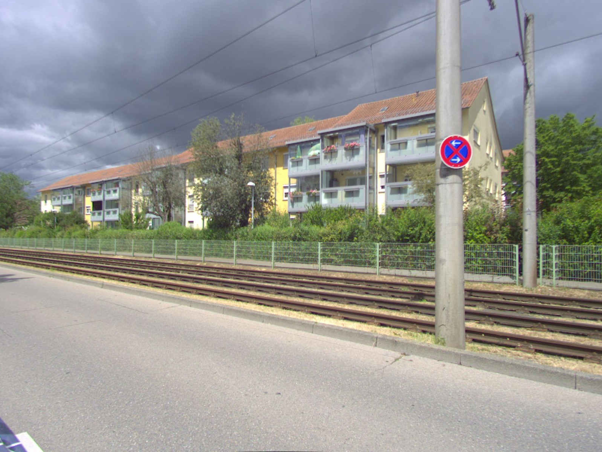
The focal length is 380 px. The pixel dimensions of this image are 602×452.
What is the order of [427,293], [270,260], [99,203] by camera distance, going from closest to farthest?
[427,293] < [270,260] < [99,203]

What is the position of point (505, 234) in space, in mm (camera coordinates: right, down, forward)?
(6728, 278, 12815)

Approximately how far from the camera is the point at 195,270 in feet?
57.0

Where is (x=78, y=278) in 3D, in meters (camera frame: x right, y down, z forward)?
(-7.56, 1.74, 12.35)

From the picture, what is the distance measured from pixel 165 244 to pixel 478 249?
1970 centimetres

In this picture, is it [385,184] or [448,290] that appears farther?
[385,184]

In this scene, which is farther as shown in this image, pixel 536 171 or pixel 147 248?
pixel 536 171

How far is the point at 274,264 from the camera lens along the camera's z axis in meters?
16.3

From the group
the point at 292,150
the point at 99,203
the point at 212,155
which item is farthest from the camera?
the point at 99,203

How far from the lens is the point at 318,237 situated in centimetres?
1754

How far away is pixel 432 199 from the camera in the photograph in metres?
17.9

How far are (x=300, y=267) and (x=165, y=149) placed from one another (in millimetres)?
20578

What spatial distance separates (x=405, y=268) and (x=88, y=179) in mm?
57582

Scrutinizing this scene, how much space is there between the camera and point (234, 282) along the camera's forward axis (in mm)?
12631

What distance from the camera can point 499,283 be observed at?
11033 millimetres

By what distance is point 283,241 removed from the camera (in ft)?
62.1

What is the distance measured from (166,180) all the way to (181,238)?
8.37 m

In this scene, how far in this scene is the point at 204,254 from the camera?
1939 cm

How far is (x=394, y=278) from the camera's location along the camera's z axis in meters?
12.7

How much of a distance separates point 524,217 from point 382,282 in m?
5.28

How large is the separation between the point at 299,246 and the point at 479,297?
9492 mm

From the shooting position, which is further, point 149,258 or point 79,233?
point 79,233

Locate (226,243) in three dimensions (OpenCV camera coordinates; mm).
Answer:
(-4307, 1005, 21505)
